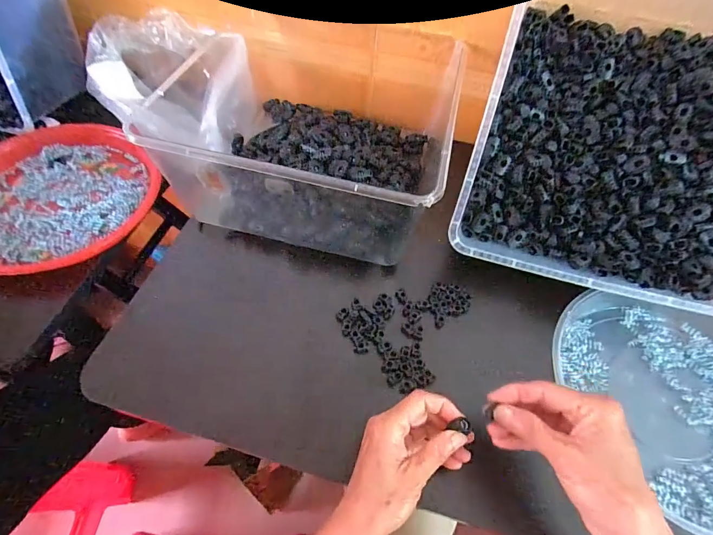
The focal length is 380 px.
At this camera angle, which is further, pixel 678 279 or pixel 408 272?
pixel 408 272

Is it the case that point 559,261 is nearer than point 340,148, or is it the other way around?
point 559,261

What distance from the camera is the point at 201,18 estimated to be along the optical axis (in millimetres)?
558

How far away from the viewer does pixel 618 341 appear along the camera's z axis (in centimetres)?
41.2

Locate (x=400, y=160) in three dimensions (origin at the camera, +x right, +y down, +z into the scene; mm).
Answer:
(59, -145, 513)

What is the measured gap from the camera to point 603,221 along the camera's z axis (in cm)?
40.1

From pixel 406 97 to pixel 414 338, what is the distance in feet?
1.181

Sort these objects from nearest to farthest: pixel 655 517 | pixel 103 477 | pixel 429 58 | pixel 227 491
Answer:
pixel 655 517 → pixel 429 58 → pixel 103 477 → pixel 227 491

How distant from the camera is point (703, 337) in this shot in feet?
1.353

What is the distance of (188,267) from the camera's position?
493mm

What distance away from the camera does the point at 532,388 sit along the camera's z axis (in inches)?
11.30

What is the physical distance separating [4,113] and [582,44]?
0.748 metres

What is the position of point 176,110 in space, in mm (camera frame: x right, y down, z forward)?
(-253, -221, 536)

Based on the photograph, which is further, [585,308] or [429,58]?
[429,58]

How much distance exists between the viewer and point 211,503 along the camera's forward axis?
0.984m

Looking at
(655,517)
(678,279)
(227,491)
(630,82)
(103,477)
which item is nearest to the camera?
(655,517)

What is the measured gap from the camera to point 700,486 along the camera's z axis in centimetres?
33.5

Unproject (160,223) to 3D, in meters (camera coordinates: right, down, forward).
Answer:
(-0.339, -0.076, 0.659)

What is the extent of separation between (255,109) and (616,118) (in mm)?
474

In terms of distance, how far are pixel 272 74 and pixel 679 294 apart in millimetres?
589

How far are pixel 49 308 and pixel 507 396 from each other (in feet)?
2.233

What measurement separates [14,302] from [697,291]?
85.7 cm

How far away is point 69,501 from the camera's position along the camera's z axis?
0.797 meters
